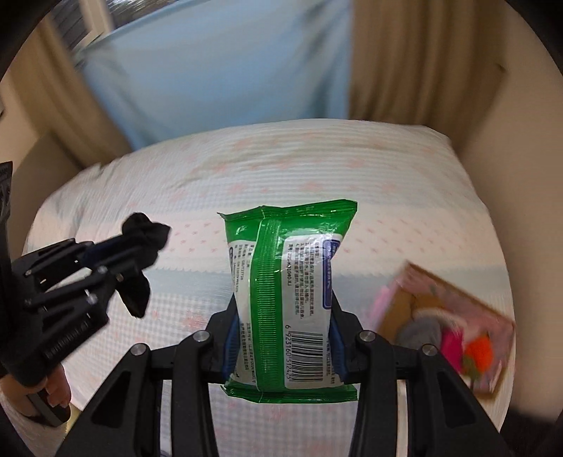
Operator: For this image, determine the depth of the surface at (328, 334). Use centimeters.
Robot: 9.0 centimeters
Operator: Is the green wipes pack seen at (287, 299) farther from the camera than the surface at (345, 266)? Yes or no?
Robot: no
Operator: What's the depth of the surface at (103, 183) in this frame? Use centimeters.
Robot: 66.9 centimeters
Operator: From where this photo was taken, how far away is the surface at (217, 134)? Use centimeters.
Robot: 63.6 centimeters
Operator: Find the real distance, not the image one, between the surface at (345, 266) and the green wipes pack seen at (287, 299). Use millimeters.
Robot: 324 millimeters
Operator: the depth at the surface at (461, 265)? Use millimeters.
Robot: 352 millimeters
